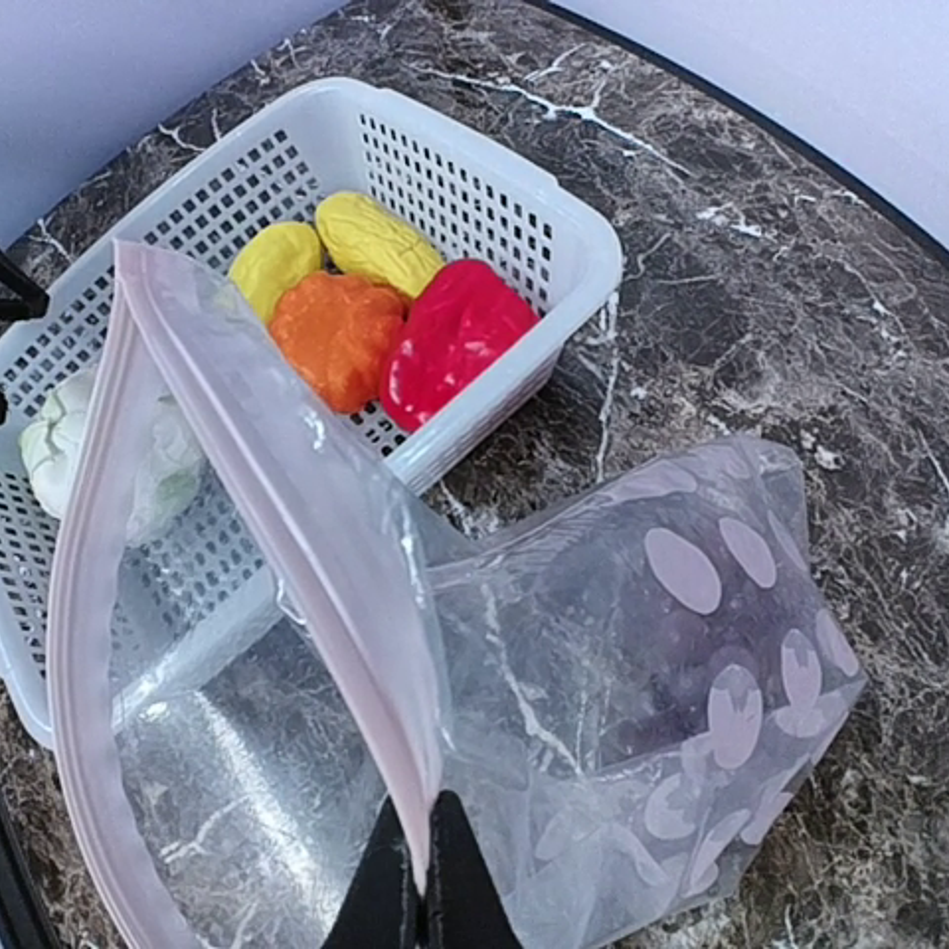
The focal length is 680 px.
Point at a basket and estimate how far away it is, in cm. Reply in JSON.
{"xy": [331, 137], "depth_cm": 40.3}
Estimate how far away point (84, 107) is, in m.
0.572
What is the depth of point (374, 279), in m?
0.375
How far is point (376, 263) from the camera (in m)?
0.379
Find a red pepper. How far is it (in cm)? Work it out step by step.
Location: (467, 317)
Endpoints: (380, 393), (504, 283)
Size in pixels = √((504 - 380)² + (393 - 283)²) = 166 px
Physical size ≈ 8.2 cm
Depth = focal length · physical size / size in pixels = 680 · 8.2 / 166 = 33.6 cm
